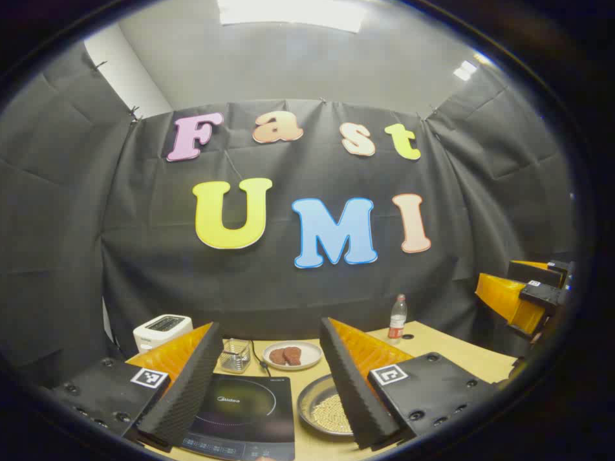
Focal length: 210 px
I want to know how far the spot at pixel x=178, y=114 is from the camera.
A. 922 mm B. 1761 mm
A
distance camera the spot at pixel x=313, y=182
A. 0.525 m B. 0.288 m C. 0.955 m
C
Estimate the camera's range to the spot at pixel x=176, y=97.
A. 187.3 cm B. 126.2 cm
A
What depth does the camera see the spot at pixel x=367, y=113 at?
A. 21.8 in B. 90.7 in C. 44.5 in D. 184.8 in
C
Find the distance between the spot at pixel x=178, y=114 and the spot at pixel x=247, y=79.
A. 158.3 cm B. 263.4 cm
A
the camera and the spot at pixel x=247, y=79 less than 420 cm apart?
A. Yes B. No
A
